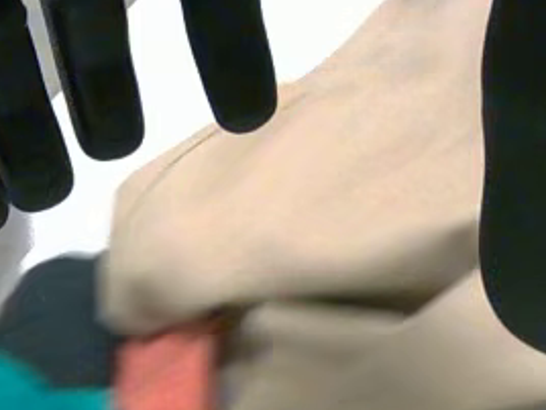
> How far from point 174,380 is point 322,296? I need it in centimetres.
Around 8 centimetres.
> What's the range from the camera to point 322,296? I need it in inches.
Around 11 inches.
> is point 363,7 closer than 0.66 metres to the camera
yes
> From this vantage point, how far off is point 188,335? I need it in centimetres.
It's roughly 33 centimetres from the lens.
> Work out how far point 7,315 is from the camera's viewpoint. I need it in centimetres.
37 centimetres, roughly.
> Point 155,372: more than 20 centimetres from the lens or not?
yes
